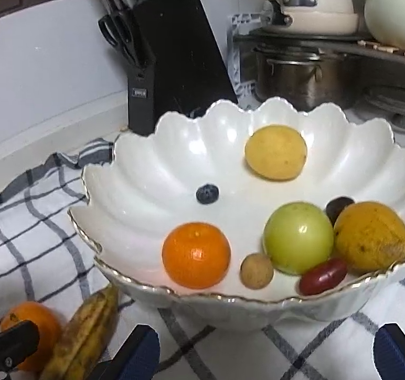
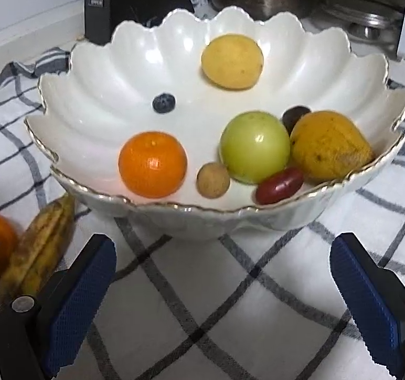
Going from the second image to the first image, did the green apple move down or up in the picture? down
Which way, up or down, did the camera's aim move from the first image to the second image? down
